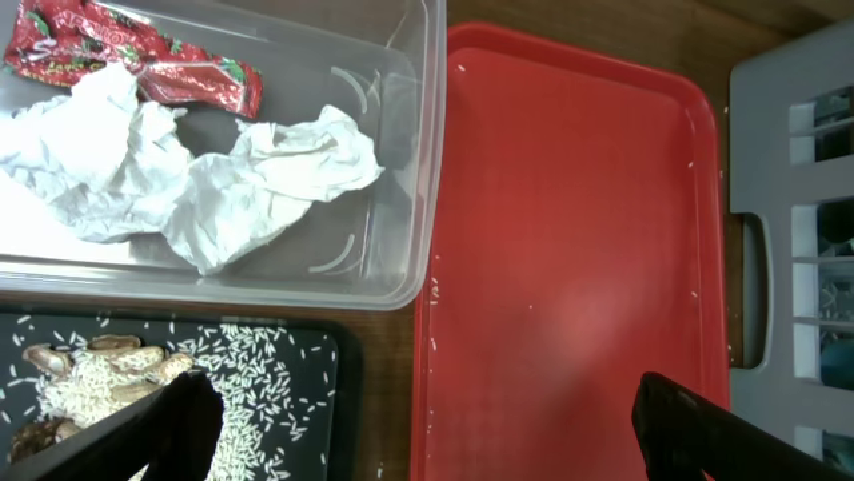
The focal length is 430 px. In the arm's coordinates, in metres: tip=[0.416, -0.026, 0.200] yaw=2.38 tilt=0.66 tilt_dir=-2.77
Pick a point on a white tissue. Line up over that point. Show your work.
White tissue: at (94, 151)
Spot straight below the gripper: (329, 330)
Gap right in the picture: about -0.134 m
Gap up in the picture: about 0.100 m
Picture right, in the arm's axes = (cos(yaw), sin(yaw)) = (cos(2.38), sin(2.38)) = (-0.724, 0.690)
Picture up, in the arm's axes = (-sin(yaw), cos(yaw)) = (-0.690, -0.724)
Move = gap right * picture right + gap up * picture up = -0.134 * (-0.724, 0.690) + 0.100 * (-0.690, -0.724) = (0.028, -0.165) m
Target = tip + move = (0.416, -0.026) + (0.028, -0.165) = (0.444, -0.191) m
Distance to move = sqrt(0.028^2 + (-0.165)^2) = 0.167 m
Lined up to begin with (within 0.02 m)? 0.167 >= 0.02, so no
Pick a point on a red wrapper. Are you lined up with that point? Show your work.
Red wrapper: at (72, 35)
Spot straight below the gripper: (329, 330)
Gap right in the picture: about -0.154 m
Gap up in the picture: about 0.171 m
Picture right, in the arm's axes = (cos(yaw), sin(yaw)) = (cos(2.38), sin(2.38)) = (-0.724, 0.690)
Picture up, in the arm's axes = (-sin(yaw), cos(yaw)) = (-0.690, -0.724)
Move = gap right * picture right + gap up * picture up = -0.154 * (-0.724, 0.690) + 0.171 * (-0.690, -0.724) = (-0.006, -0.230) m
Target = tip + move = (0.416, -0.026) + (-0.006, -0.230) = (0.410, -0.256) m
Distance to move = sqrt((-0.006)^2 + (-0.230)^2) = 0.230 m
Lined up (within 0.02 m)? 0.230 >= 0.02, so no
